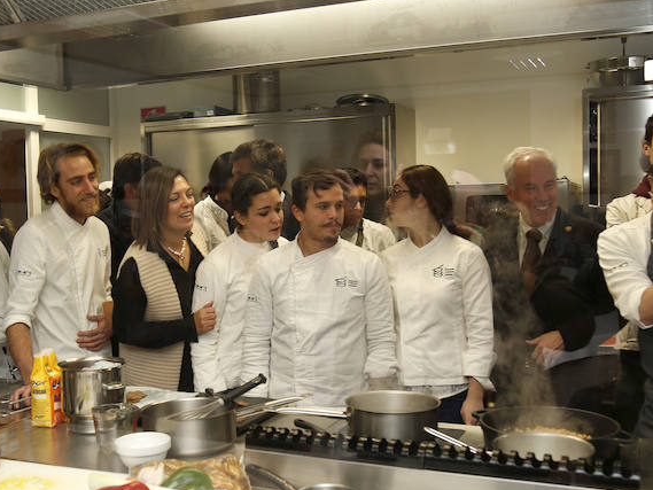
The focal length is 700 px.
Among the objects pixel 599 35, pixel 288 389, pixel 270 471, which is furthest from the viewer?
pixel 288 389

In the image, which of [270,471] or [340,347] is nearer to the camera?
[270,471]

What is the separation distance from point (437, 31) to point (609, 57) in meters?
0.45

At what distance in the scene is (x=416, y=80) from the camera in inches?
80.2

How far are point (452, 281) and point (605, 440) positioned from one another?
0.81 metres

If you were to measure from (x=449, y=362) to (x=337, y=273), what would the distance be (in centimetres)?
43

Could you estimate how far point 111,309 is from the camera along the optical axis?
244 cm

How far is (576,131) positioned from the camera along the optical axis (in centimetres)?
193

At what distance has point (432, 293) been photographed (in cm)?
212

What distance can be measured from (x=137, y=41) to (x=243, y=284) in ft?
2.87

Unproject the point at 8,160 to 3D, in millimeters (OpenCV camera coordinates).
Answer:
(-1158, -309, 2490)

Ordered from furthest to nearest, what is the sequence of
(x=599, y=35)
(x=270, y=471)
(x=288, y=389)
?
(x=288, y=389), (x=599, y=35), (x=270, y=471)

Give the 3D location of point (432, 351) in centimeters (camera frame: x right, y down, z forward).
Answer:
(32, 32, 211)

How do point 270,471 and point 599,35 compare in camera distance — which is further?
point 599,35

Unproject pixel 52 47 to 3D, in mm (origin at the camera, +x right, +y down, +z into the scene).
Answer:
(-936, -673, 2342)

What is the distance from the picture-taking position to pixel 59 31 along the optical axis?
7.13 ft

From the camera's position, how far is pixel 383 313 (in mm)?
2099

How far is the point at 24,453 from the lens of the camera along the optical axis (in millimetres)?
1578

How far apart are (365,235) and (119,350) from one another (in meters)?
0.98

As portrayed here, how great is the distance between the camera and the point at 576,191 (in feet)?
6.41

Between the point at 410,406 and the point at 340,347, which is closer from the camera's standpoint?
the point at 410,406

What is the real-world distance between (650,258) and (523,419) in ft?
1.60

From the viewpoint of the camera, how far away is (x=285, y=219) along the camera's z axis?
7.41 ft
